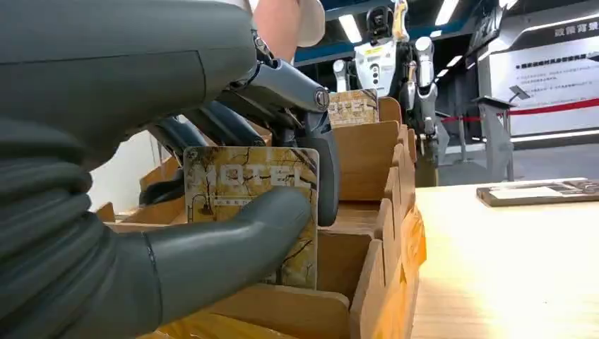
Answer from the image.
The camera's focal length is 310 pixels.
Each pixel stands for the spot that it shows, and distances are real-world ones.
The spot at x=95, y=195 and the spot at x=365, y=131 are 21.4 inches apart.
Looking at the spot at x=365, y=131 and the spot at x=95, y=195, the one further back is the spot at x=95, y=195.
